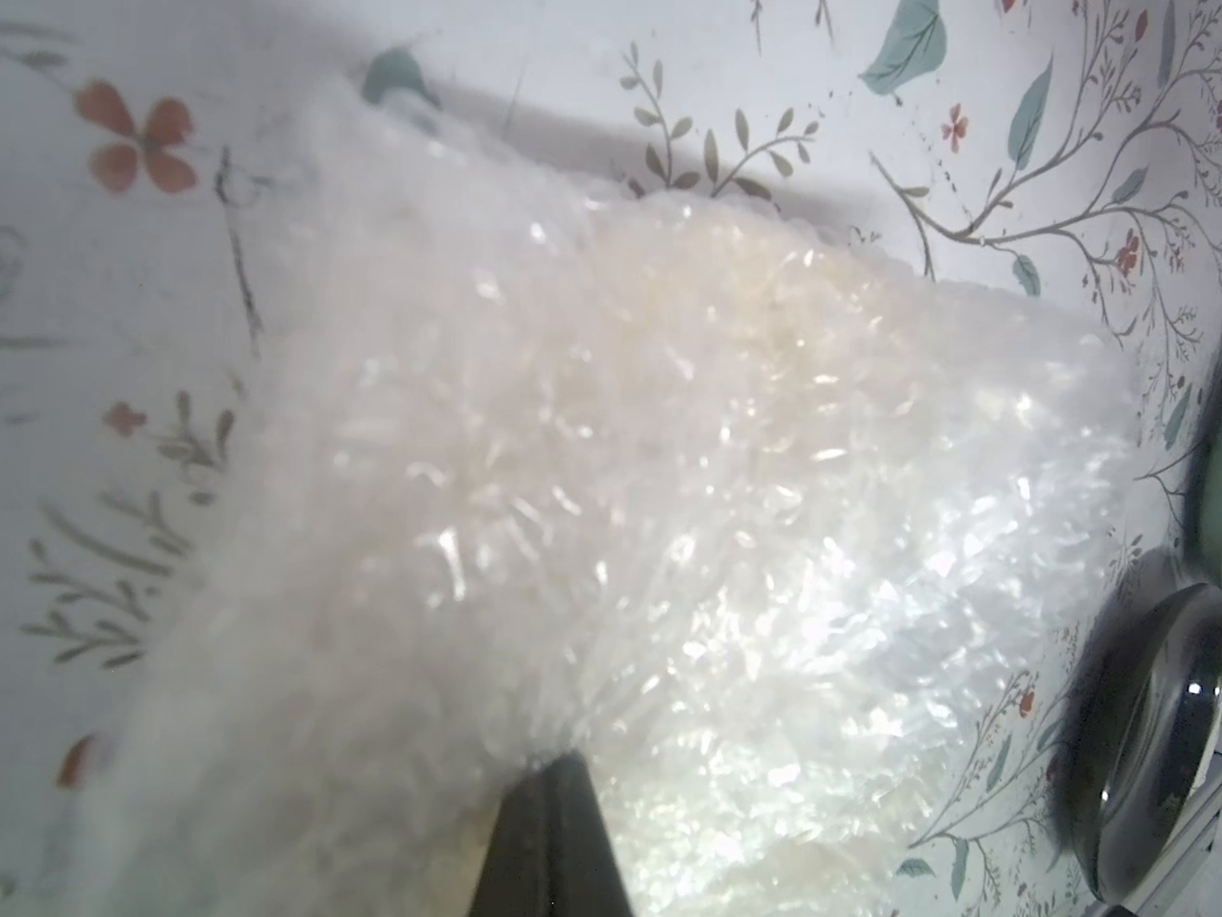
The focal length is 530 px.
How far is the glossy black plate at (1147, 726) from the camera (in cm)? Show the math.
True size: about 14.2 cm
Edges: (1091, 885), (1195, 585)
Size in the image = sqrt((1195 - 1091)^2 + (885 - 585)^2) = 318 px
Depth = focal length * true size / size in the image = 530 * 14.2 / 318 = 23.7 cm
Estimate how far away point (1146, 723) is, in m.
0.247
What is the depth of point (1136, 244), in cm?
18.2
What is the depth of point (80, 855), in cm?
7.4
